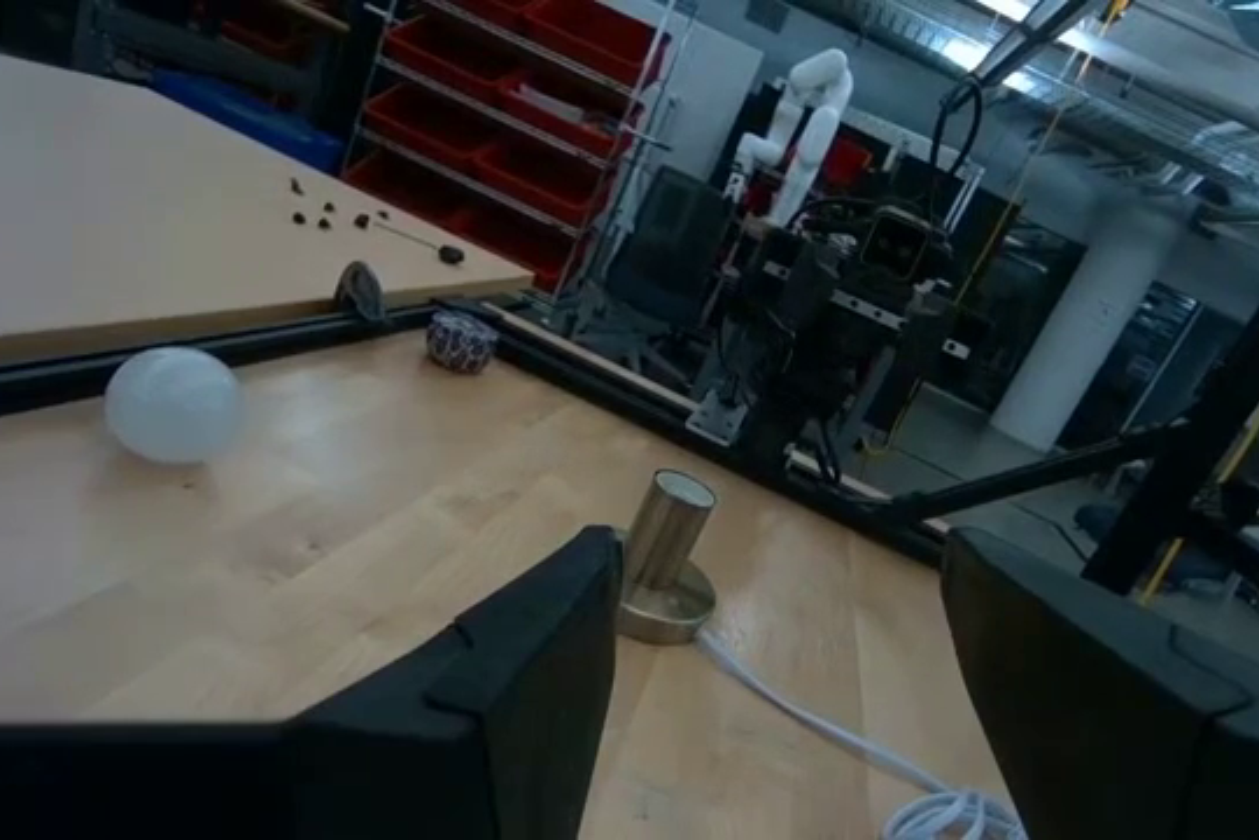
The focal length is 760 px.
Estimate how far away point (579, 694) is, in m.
0.08
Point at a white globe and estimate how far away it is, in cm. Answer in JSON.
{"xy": [176, 388], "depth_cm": 36.6}
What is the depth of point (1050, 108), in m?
4.79
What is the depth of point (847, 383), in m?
0.73
